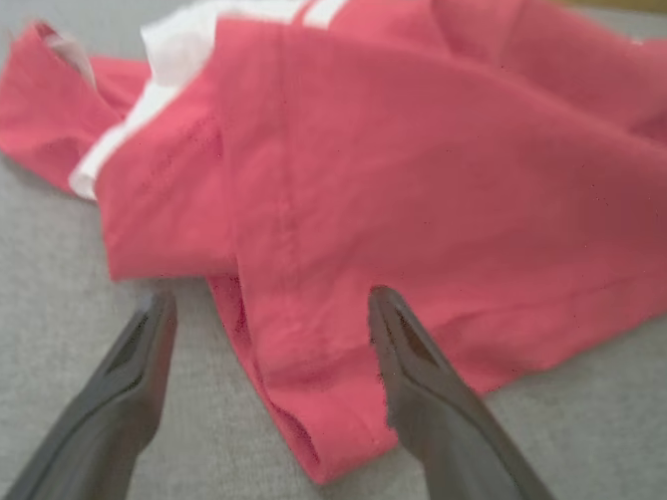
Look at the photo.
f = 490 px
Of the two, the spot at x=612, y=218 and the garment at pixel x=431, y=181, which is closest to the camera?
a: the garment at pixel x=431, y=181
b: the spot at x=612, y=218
a: the garment at pixel x=431, y=181
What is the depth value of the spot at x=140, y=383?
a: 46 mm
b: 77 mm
b: 77 mm
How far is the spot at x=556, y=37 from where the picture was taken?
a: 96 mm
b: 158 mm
b: 158 mm
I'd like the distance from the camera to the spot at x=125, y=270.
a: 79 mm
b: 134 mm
b: 134 mm
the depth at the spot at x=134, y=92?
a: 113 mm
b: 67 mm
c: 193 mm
c: 193 mm
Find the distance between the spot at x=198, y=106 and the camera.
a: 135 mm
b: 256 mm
a: 135 mm
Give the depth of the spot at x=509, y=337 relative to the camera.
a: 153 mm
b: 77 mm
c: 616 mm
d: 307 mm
a: 153 mm
